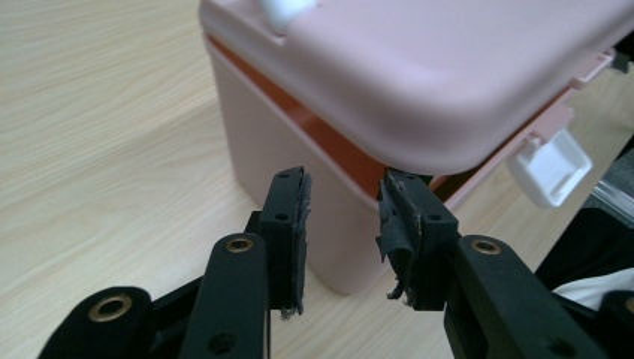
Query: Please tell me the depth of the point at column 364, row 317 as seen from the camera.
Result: 21.8 cm.
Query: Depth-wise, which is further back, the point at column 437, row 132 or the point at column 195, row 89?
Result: The point at column 195, row 89.
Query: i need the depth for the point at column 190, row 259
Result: 22.8 cm.
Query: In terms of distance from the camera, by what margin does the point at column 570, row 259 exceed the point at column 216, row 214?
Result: 6.2 cm.
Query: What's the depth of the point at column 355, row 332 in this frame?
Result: 21.2 cm.
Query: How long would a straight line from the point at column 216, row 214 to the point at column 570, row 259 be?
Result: 33.3 cm.
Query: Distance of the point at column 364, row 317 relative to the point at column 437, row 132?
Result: 16.0 cm.
